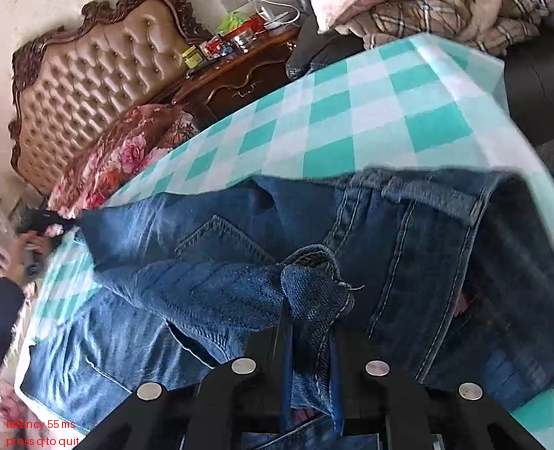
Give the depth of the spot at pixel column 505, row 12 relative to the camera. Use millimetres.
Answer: 375 mm
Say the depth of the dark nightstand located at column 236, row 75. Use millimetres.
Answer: 1000 mm
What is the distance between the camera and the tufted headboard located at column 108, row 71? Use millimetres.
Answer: 1305 mm
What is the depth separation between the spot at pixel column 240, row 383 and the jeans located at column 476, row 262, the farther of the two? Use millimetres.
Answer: 67 mm
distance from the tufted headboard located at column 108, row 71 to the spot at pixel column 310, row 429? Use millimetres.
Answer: 1777 mm
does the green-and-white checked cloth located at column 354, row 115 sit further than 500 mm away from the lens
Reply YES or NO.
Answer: NO
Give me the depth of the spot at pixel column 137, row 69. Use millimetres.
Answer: 1304 mm
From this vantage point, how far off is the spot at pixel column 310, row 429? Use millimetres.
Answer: 137 mm
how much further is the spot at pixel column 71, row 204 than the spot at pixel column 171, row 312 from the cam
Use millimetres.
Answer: 1082 mm
